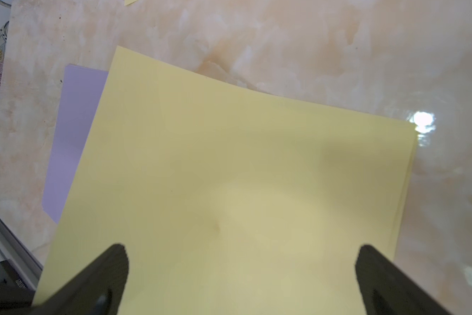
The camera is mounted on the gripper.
* **gap fingertips the purple sheet near 84,80:** 32.7 centimetres
